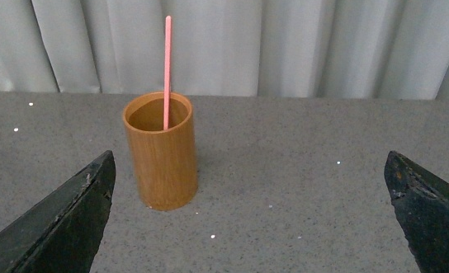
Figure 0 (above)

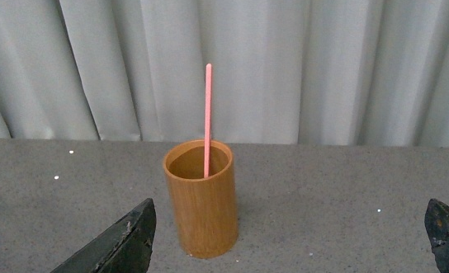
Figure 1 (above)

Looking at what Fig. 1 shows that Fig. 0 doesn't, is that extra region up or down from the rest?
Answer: up
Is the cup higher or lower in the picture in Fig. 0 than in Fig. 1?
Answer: higher
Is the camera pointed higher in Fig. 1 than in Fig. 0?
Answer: yes
